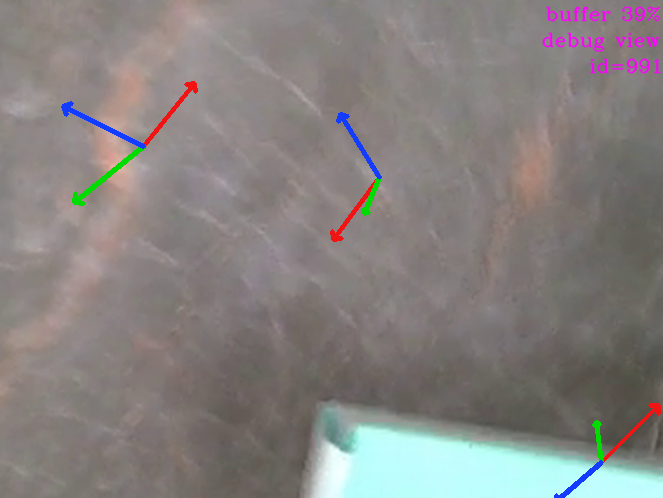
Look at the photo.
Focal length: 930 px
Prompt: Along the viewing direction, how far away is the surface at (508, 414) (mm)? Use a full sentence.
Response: Seen from the camera, the surface at (508, 414) lies at a depth of 265 millimetres.

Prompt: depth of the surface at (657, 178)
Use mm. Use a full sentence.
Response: Looking through the camera, the surface at (657, 178) is about 267 millimetres away.

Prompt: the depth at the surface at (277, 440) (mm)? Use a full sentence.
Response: The camera's distance to the surface at (277, 440) comes out to 258 millimetres.

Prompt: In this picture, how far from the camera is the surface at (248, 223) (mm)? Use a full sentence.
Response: The camera is separated from the surface at (248, 223) by 254 millimetres.

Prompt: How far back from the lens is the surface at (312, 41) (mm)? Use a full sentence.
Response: The distance between the lens and the surface at (312, 41) is 254 millimetres.

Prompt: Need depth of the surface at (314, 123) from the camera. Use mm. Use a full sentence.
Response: The camera is separated from the surface at (314, 123) by 255 millimetres.

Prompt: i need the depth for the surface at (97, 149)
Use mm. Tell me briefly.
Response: The surface at (97, 149) sits 248 millimetres from the camera.

